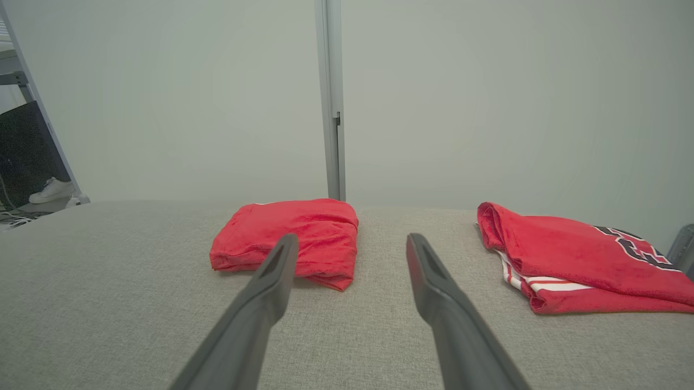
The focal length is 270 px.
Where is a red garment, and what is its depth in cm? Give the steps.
Pixel: (319, 220)
Edge pixels: (224, 226), (356, 248)
Size in the image = sqrt((356 - 224)^2 + (248 - 226)^2) = 134 px
Actual size: about 16.3 cm
Distance from the camera = focal length * actual size / size in the image = 270 * 16.3 / 134 = 32.8 cm
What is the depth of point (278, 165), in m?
0.83
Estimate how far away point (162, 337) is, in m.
0.23
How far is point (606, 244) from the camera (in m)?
0.30
